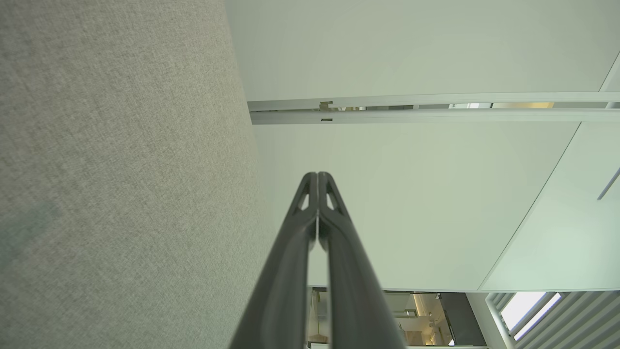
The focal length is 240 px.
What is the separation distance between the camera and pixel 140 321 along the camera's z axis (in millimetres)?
166

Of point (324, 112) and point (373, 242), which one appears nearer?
point (324, 112)

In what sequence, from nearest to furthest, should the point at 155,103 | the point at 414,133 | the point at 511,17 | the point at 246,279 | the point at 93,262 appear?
the point at 93,262 < the point at 155,103 < the point at 246,279 < the point at 511,17 < the point at 414,133

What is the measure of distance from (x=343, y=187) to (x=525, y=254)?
3.043 feet

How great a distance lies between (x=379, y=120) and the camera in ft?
2.32

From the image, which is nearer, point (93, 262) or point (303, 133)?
point (93, 262)

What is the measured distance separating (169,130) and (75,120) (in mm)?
74

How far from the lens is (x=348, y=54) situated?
23.77 inches

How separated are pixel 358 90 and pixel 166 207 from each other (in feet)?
1.90

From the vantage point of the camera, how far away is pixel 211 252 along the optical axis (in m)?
0.26

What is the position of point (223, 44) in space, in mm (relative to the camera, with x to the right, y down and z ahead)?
(-119, -159, 308)

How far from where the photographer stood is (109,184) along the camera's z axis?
146 millimetres

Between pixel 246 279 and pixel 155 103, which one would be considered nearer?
pixel 155 103

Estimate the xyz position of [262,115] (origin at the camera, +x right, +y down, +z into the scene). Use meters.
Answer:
(-0.156, -0.152, 0.720)

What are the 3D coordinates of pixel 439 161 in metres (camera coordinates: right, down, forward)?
(0.413, -0.010, 0.777)

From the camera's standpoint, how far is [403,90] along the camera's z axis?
25.65 inches

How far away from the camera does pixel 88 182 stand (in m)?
0.13

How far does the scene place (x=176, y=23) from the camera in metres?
0.21

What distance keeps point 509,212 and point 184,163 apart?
1.11 metres

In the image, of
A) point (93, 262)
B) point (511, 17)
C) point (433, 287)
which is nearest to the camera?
point (93, 262)

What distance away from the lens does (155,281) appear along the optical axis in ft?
0.59

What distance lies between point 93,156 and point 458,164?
88.5 centimetres

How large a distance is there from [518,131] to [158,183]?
0.91 metres
